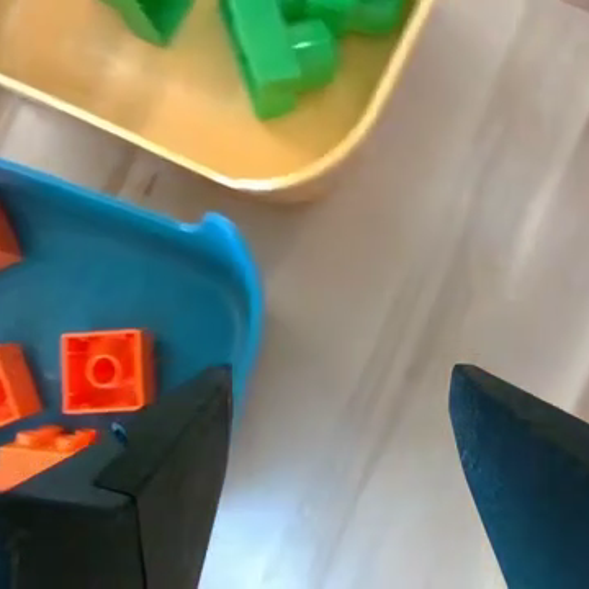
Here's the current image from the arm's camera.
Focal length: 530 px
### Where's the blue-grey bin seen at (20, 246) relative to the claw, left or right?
left

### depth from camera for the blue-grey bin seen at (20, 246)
9.5 inches

